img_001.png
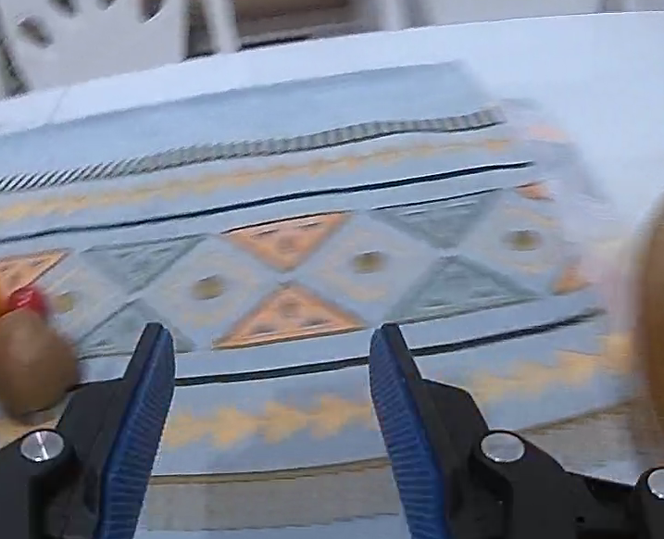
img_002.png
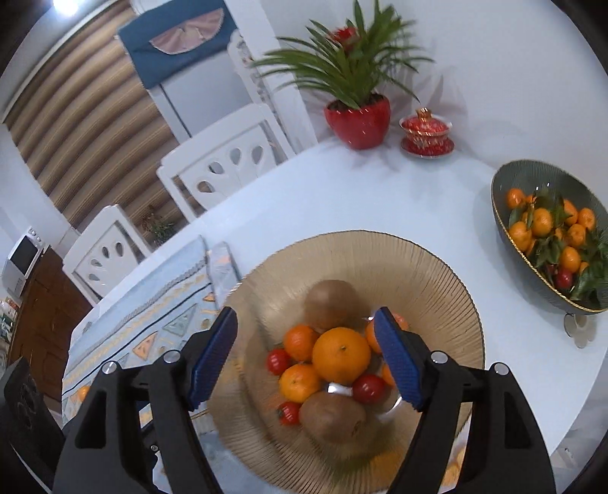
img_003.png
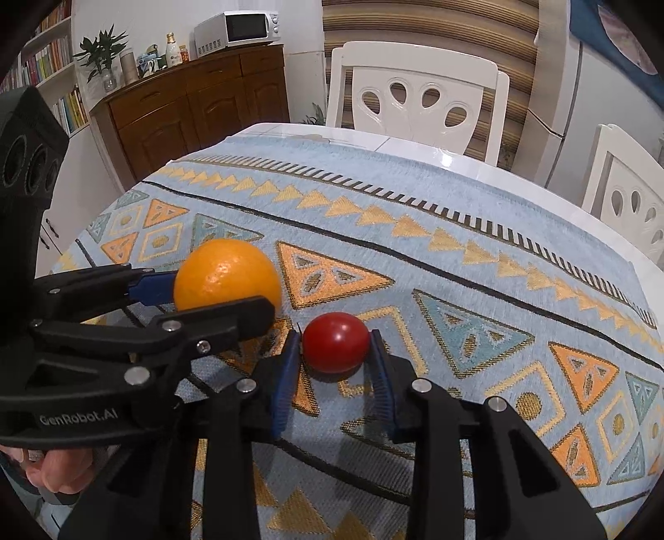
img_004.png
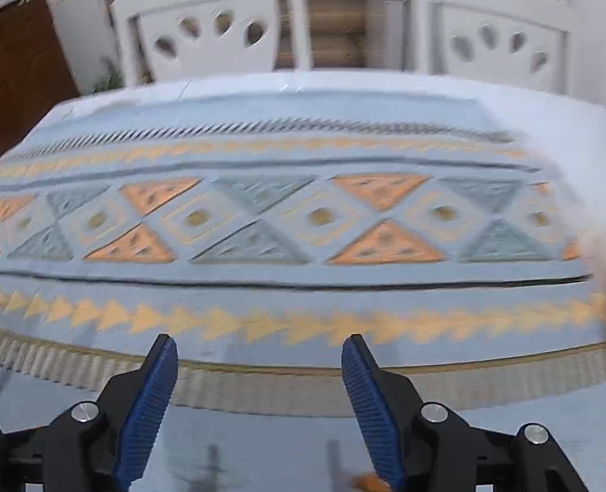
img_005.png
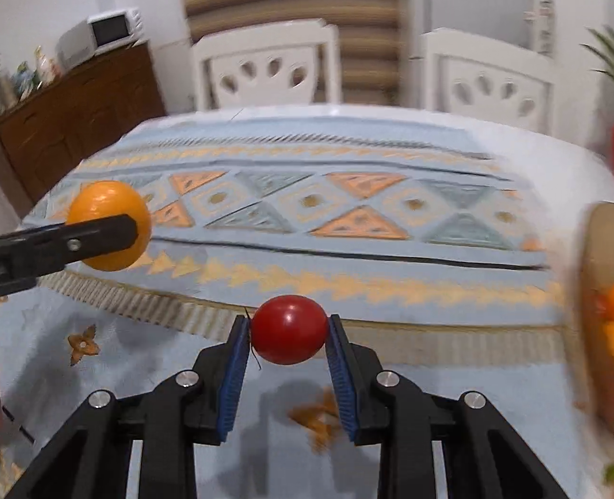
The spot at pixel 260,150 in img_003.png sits 12.1 in from the camera.
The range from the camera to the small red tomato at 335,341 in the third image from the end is 4.2 in.
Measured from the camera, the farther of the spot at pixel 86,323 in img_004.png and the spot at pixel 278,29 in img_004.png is the spot at pixel 278,29 in img_004.png.
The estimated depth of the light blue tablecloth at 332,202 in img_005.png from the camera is 10.9 in.
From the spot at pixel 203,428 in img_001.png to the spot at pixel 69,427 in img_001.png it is 8.6 in.
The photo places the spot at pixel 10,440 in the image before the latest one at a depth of 2.2 in.
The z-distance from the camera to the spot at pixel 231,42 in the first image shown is 27.1 in.
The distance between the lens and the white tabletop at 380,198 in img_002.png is 15.3 in.
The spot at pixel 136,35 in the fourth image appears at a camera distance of 23.1 in.
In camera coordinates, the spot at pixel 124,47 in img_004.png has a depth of 23.0 in.
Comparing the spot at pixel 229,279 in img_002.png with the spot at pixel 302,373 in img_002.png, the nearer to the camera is the spot at pixel 302,373 in img_002.png.
